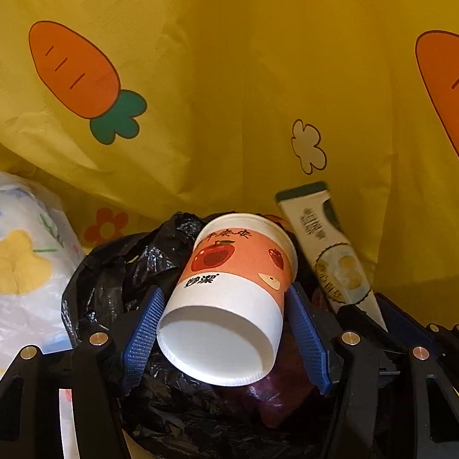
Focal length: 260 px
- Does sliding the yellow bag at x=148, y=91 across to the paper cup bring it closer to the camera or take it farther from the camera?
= closer
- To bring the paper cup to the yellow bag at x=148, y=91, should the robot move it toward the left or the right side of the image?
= left
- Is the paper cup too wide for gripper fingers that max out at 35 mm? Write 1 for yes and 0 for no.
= 1
